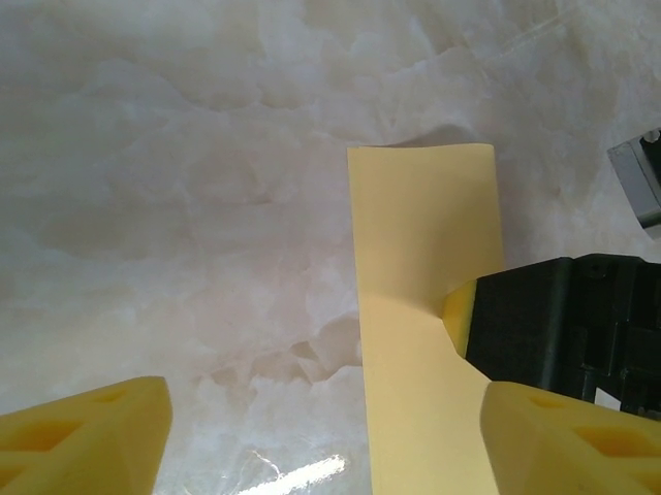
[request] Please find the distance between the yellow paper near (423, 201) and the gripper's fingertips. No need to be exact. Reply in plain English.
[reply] It measures 160 millimeters.
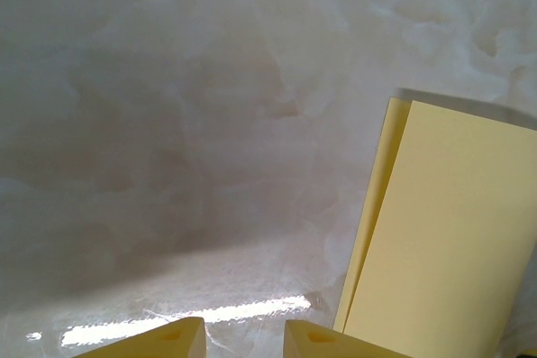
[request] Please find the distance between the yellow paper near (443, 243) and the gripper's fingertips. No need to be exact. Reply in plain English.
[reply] It measures 103 millimeters.
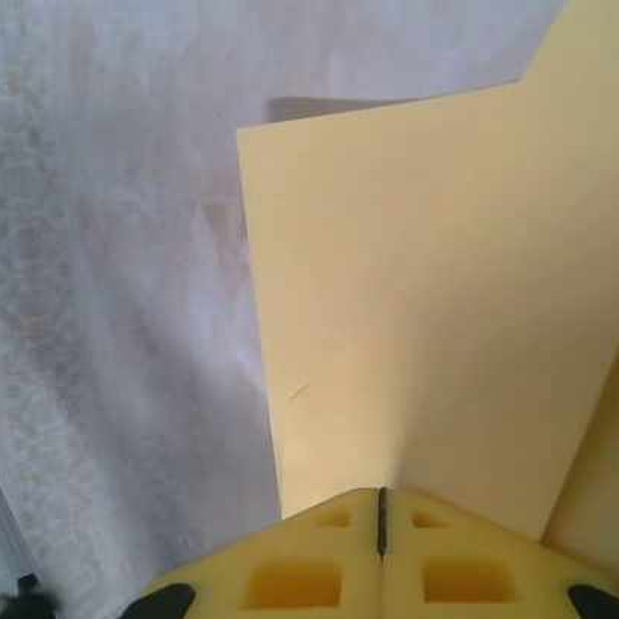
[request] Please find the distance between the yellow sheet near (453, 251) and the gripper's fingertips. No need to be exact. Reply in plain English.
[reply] It measures 45 millimeters.
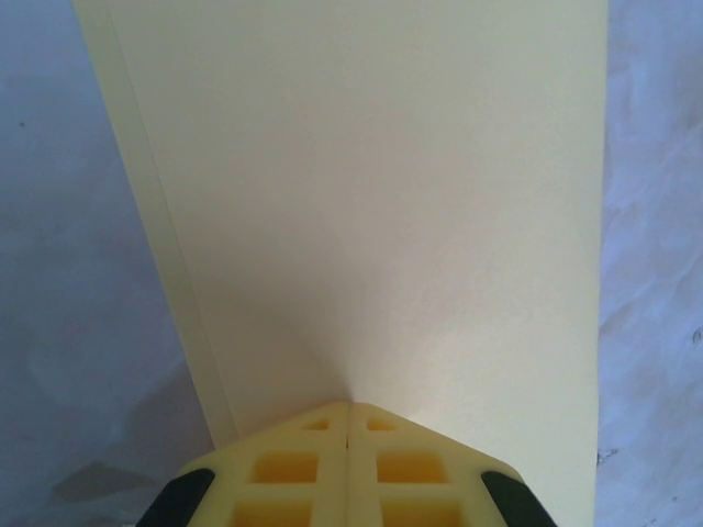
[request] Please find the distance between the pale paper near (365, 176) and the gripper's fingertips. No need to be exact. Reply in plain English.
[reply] It measures 53 millimeters.
